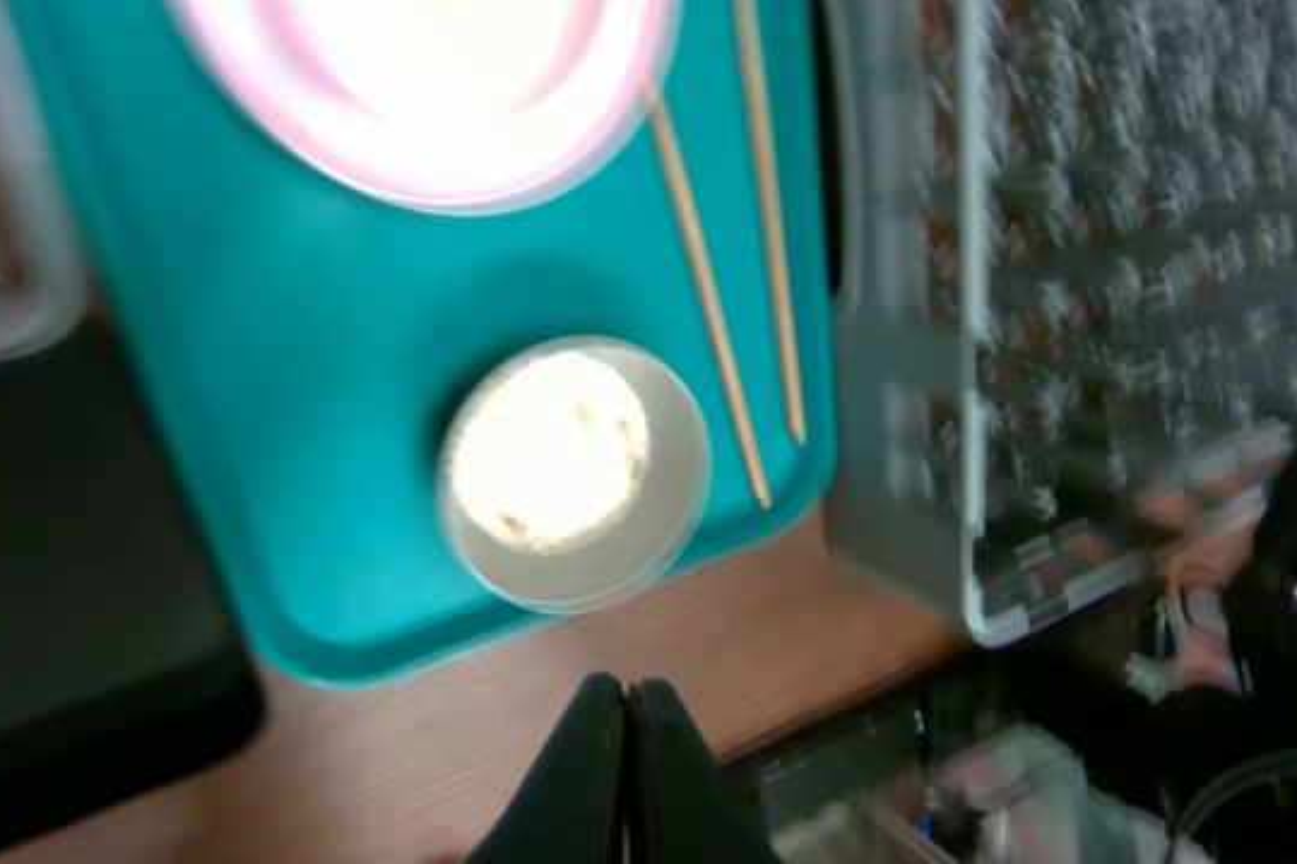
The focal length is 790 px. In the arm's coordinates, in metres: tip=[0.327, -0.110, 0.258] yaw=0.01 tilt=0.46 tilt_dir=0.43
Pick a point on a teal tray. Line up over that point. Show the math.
Teal tray: pixel (323, 309)
Spot straight below the gripper: (364, 354)
Gap right in the picture ≈ -0.015 m
Gap up in the picture ≈ 0.019 m
Picture right, in the arm's axes = (cos(yaw), sin(yaw)) = (cos(0.01), sin(0.01)) = (1.000, 0.010)
Picture up, in the arm's axes = (-sin(yaw), cos(yaw)) = (-0.010, 1.000)
Move = gap right · picture right + gap up · picture up = -0.015 · (1.000, 0.010) + 0.019 · (-0.010, 1.000) = (-0.015, 0.019) m
Target = tip + move = (0.327, -0.110) + (-0.015, 0.019) = (0.312, -0.091) m
Length of the move = √((-0.015)² + 0.019²) = 0.024 m
Already lined up (within 0.02 m)? 0.024 ≥ 0.02, so no
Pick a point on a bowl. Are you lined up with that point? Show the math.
Bowl: pixel (573, 578)
Spot straight below the gripper: (364, 354)
Gap right in the picture ≈ 0.081 m
Gap up in the picture ≈ -0.104 m
Picture right, in the arm's axes = (cos(yaw), sin(yaw)) = (cos(0.01), sin(0.01)) = (1.000, 0.010)
Picture up, in the arm's axes = (-sin(yaw), cos(yaw)) = (-0.010, 1.000)
Move = gap right · picture right + gap up · picture up = 0.081 · (1.000, 0.010) + (-0.104) · (-0.010, 1.000) = (0.082, -0.103) m
Target = tip + move = (0.327, -0.110) + (0.082, -0.103) = (0.409, -0.213) m
Length of the move = √(0.082² + (-0.103)²) = 0.132 m
Lined up (within 0.02 m)? 0.132 ≥ 0.02, so no
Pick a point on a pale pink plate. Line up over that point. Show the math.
Pale pink plate: pixel (458, 102)
Spot straight below the gripper: (364, 354)
Gap right in the picture ≈ 0.042 m
Gap up in the picture ≈ 0.101 m
Picture right, in the arm's axes = (cos(yaw), sin(yaw)) = (cos(0.01), sin(0.01)) = (1.000, 0.010)
Picture up, in the arm's axes = (-sin(yaw), cos(yaw)) = (-0.010, 1.000)
Move = gap right · picture right + gap up · picture up = 0.042 · (1.000, 0.010) + 0.101 · (-0.010, 1.000) = (0.041, 0.101) m
Target = tip + move = (0.327, -0.110) + (0.041, 0.101) = (0.368, -0.009) m
Length of the move = √(0.041² + 0.101²) = 0.109 m
Already lined up (within 0.02 m)? 0.109 ≥ 0.02, so no
